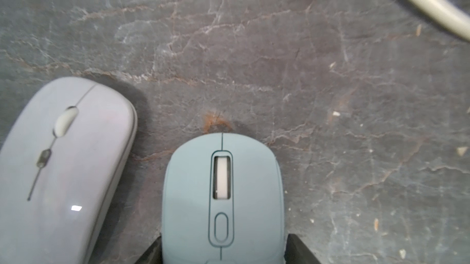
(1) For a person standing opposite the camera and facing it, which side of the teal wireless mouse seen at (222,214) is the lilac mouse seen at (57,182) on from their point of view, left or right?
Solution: Right
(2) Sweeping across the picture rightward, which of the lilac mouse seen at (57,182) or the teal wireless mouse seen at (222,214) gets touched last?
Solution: The teal wireless mouse
